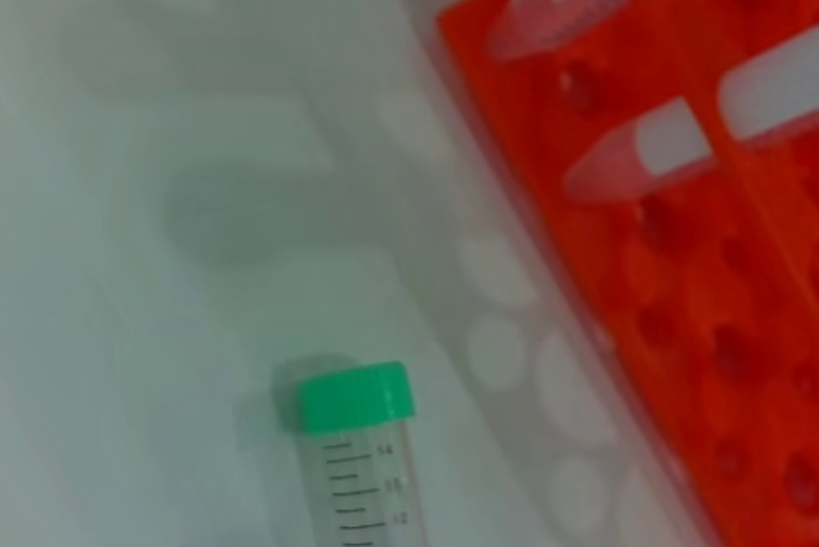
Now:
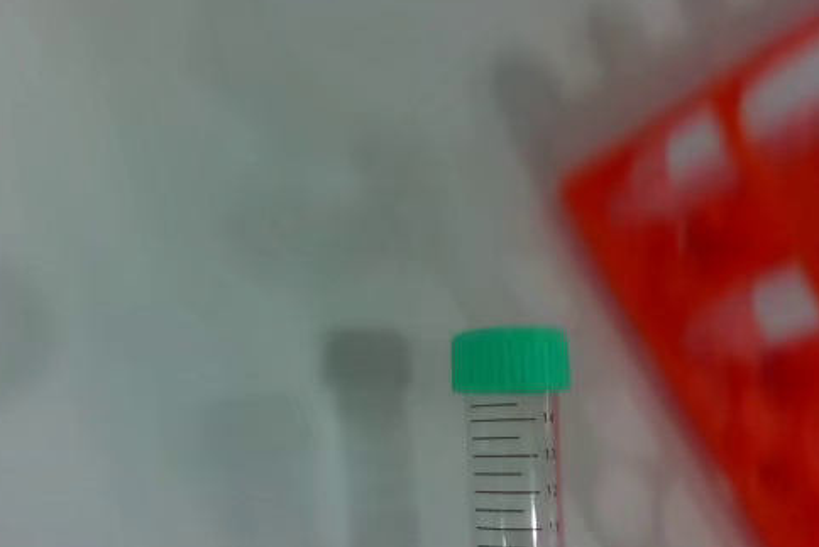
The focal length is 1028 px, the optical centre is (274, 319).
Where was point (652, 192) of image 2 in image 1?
[532, 19]
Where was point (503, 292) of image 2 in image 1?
[377, 132]
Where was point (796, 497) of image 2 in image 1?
[672, 345]
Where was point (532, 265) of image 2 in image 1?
[408, 104]
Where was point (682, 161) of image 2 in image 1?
out of view
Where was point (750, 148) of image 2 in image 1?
out of view
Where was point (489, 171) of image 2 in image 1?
[363, 1]
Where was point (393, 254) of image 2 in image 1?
[258, 87]
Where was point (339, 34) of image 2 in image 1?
out of view
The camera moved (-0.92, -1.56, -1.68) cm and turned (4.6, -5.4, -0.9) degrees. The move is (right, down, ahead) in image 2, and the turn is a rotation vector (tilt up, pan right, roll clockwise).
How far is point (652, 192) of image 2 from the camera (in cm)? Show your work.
Match in image 1: (532, 19)
Lens distortion: small
Corrected for the turn = (532, 19) rotated by (-4.6, 5.4, 0.9) degrees = (636, 104)
Disparity in y = 104 - 192 = -88 px
Pixels from centre = 104 - 319 = -215 px
Depth = (focal length * move down - pixels from centre * move ahead) / disparity = (1028 * (-1.56) - (-215) * (-1.68)) / (-88) = (-1603.68 - 361.2) / (-88) = -1964.88 / (-88) = 22.3 cm
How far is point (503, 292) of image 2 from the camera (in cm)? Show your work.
Match in image 1: (377, 132)
Lens distortion: small
Corrected for the turn = (377, 132) rotated by (-4.6, 5.4, 0.9) degrees = (477, 217)
Disparity in y = 217 - 292 = -75 px
Pixels from centre = 217 - 319 = -102 px
Depth = (focal length * move down - pixels from centre * move ahead) / disparity = (1028 * (-1.56) - (-102) * (-1.68)) / (-75) = (-1603.68 - 171.36) / (-75) = -1775.04 / (-75) = 23.7 cm
